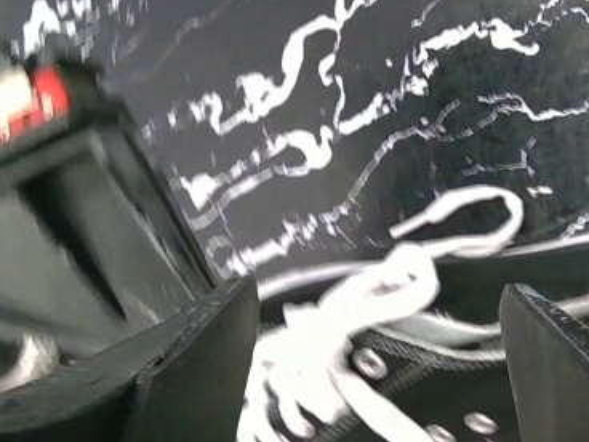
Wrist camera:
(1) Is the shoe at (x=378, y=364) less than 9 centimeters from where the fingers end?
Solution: yes
